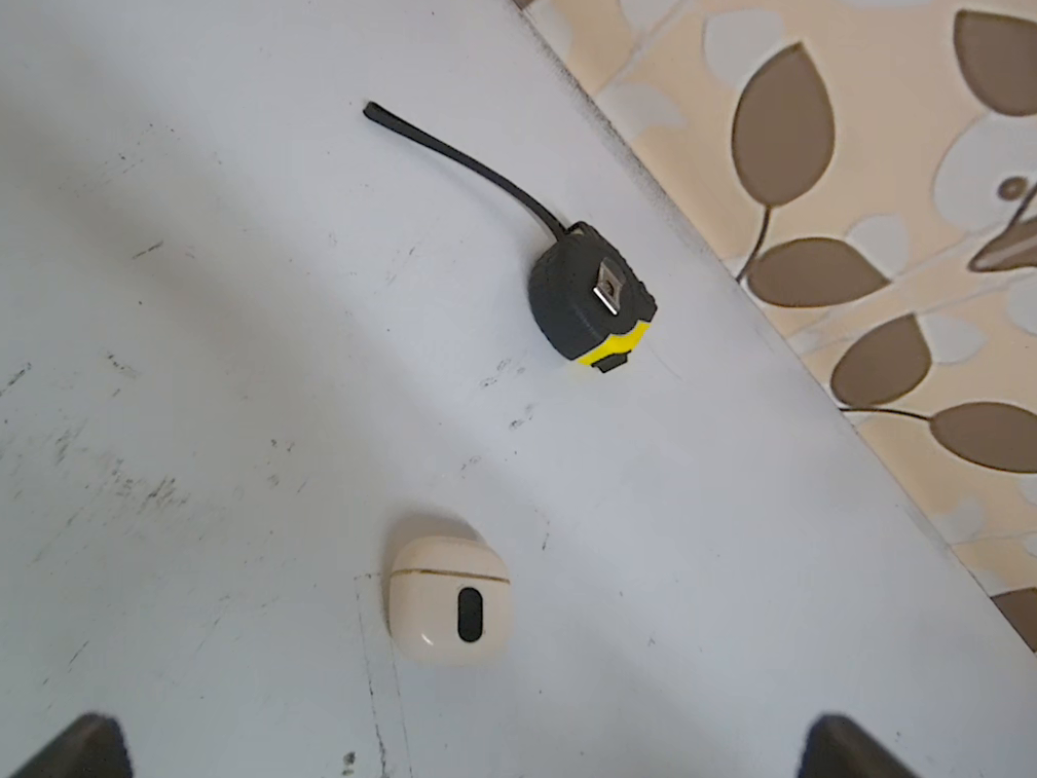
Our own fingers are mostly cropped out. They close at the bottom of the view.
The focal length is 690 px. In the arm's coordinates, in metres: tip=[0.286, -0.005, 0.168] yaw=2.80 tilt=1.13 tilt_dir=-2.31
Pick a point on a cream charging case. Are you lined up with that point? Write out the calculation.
Cream charging case: at (451, 577)
Where the gripper would land if it went straight down: (125, 766)
Error right in the picture ≈ 0.101 m
Error up in the picture ≈ 0.061 m
Picture right, in the arm's axes = (cos(yaw), sin(yaw)) = (cos(2.80), sin(2.80)) = (-0.942, 0.335)
Picture up, in the arm's axes = (-sin(yaw), cos(yaw)) = (-0.335, -0.942)
Move = error right * picture right + error up * picture up = 0.101 * (-0.942, 0.335) + 0.061 * (-0.335, -0.942) = (-0.116, -0.024) m
Goal = tip + move = (0.286, -0.005) + (-0.116, -0.024) = (0.170, -0.029) m
Length of the move = sqrt((-0.116)^2 + (-0.024)^2) = 0.118 m
Lined up (within 0.02 m)? 0.118 >= 0.02, so no
